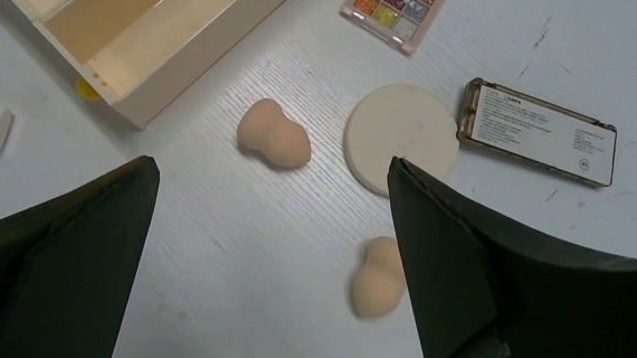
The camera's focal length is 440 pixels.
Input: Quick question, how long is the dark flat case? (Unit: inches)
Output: 5
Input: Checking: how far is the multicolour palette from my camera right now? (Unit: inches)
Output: 15
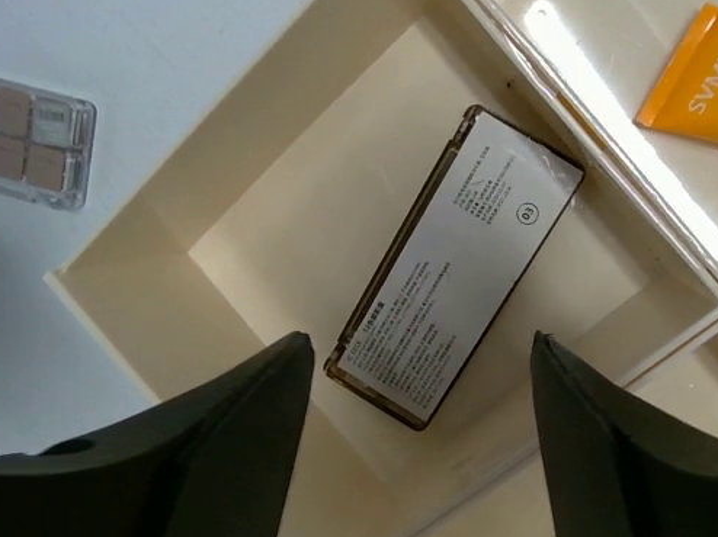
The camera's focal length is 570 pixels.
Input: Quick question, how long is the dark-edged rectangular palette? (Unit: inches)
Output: 5
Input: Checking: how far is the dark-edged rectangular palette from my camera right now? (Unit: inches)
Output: 9
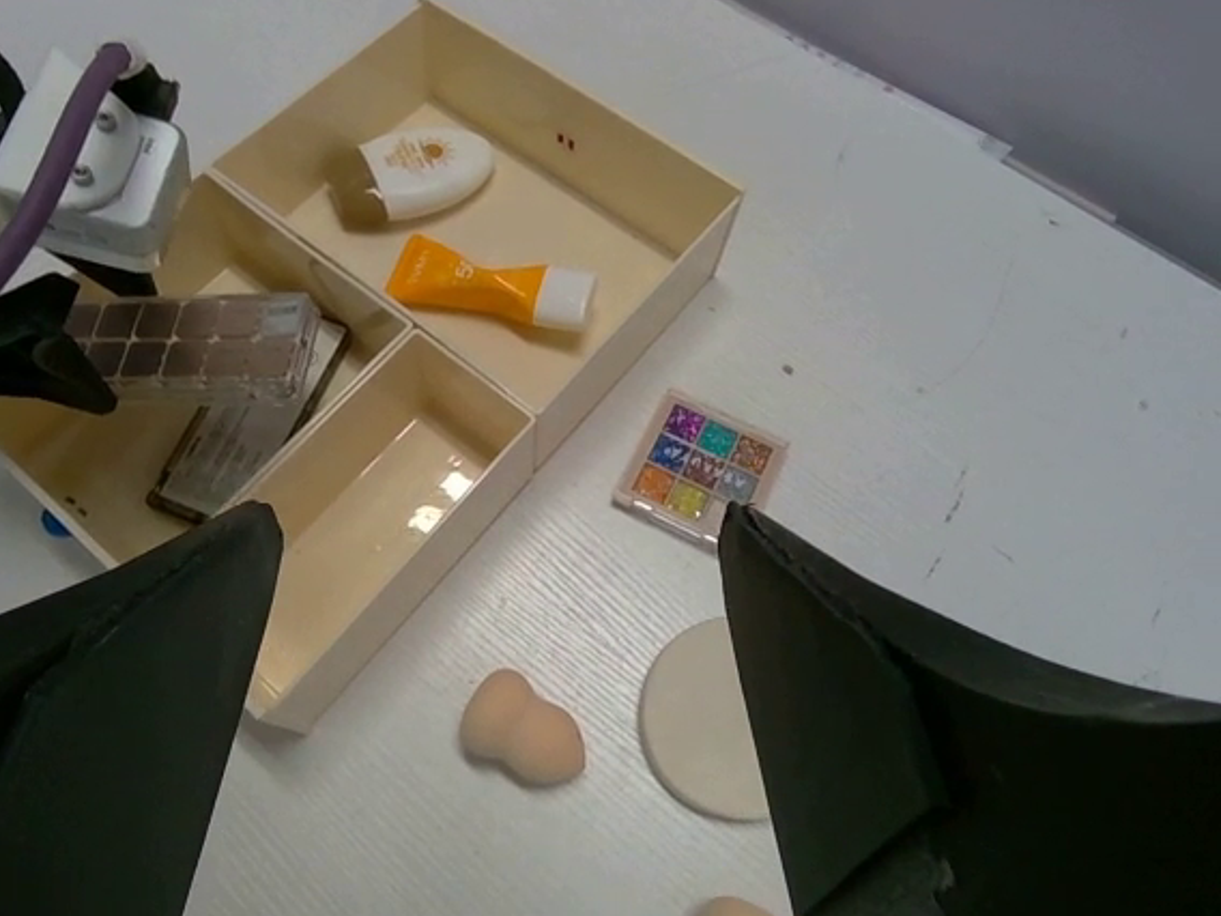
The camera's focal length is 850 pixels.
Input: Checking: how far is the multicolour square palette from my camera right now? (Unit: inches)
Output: 17
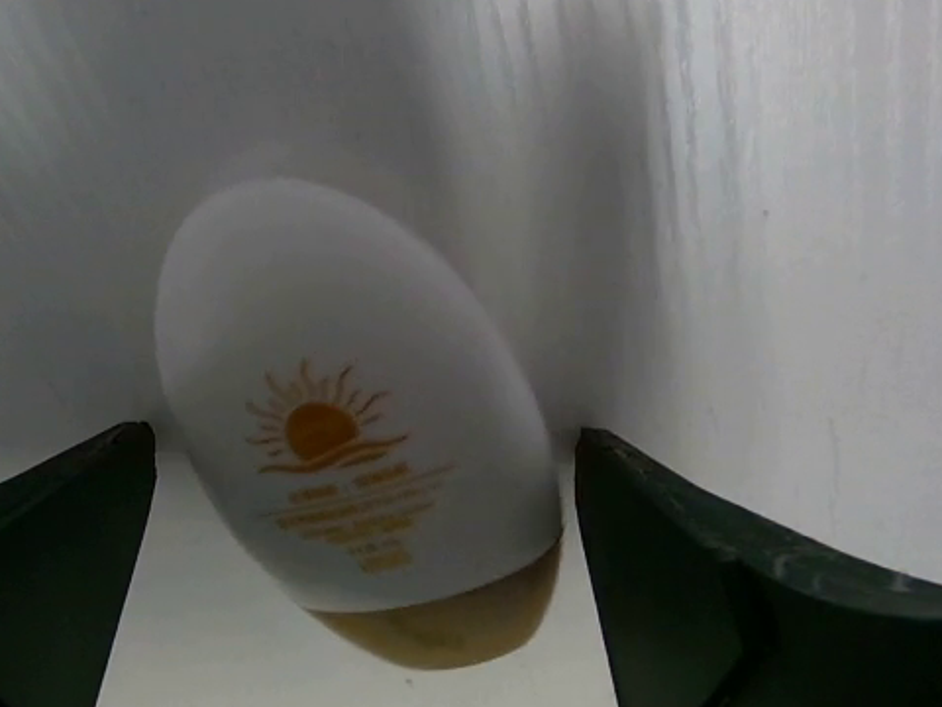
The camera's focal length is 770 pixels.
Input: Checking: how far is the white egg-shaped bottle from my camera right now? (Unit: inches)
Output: 5
